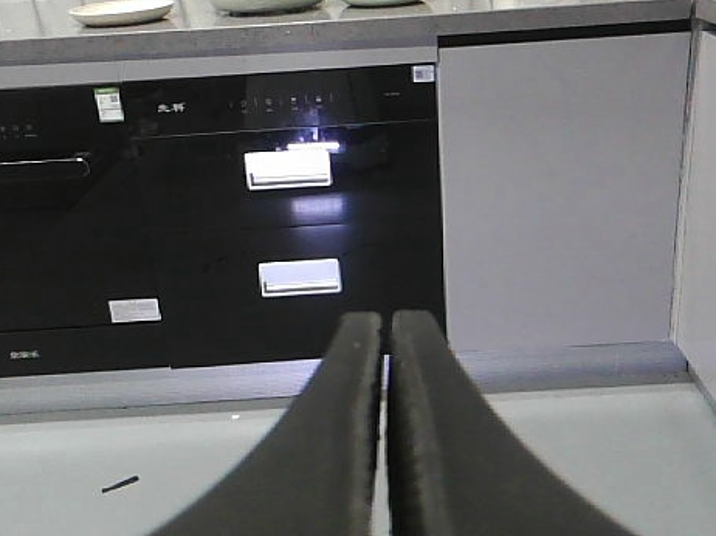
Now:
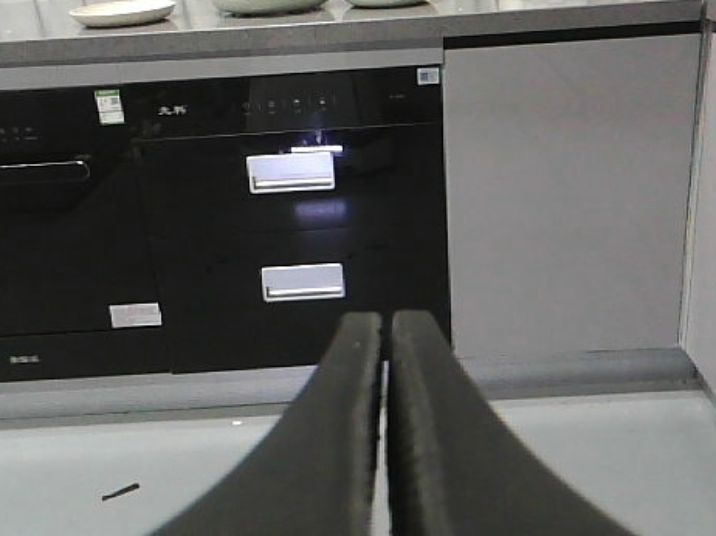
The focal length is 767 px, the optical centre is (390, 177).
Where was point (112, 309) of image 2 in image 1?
[111, 304]
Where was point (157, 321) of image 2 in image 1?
[156, 316]
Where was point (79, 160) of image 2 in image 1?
[79, 157]
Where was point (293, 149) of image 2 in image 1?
[290, 146]
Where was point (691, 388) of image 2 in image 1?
[683, 380]
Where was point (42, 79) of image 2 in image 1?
[42, 78]
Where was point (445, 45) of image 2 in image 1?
[439, 44]
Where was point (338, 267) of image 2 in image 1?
[335, 262]
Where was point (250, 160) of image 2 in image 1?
[248, 157]
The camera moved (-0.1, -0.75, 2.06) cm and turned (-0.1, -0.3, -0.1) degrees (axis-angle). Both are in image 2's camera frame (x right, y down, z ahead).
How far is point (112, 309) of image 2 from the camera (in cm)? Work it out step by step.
In image 1: (111, 304)
Lens distortion: small
With the camera's turn undone = (111, 304) rotated by (0.1, 0.3, 0.1) degrees = (115, 302)
Disparity in y = 302 − 309 = -7 px, too small to triangulate
Depth ≈ 156.8 cm
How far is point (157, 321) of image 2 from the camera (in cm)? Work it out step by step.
In image 1: (156, 316)
Lens distortion: small
With the camera's turn undone = (156, 316) rotated by (0.1, 0.3, 0.1) degrees = (160, 314)
Disparity in y = 314 − 321 = -7 px, too small to triangulate
Depth ≈ 158.1 cm
